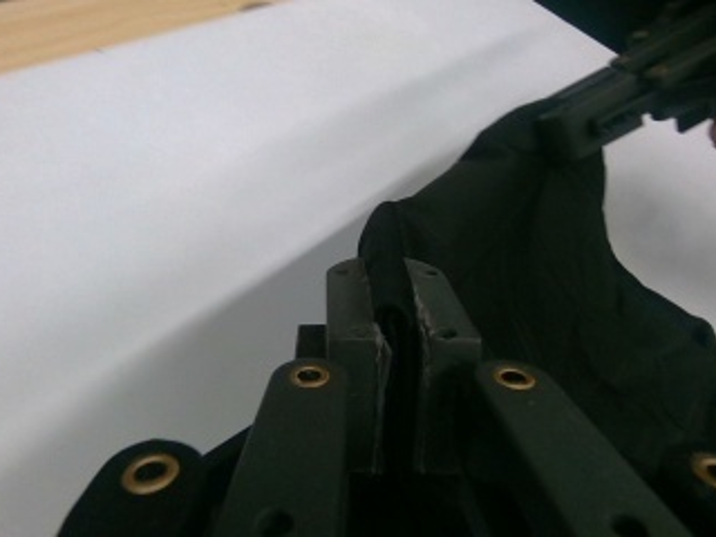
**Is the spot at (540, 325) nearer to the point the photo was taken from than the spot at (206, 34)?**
Yes

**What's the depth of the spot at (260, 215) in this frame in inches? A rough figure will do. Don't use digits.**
Nine inches

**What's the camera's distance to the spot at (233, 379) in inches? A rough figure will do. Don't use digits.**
Seven inches

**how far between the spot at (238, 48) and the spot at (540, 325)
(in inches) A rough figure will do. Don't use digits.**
Ten inches

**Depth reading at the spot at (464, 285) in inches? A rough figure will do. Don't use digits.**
Seven inches

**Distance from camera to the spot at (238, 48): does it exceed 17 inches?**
No

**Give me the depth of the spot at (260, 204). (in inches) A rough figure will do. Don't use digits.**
Nine inches

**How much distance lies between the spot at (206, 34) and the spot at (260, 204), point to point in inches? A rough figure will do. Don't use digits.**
Six inches

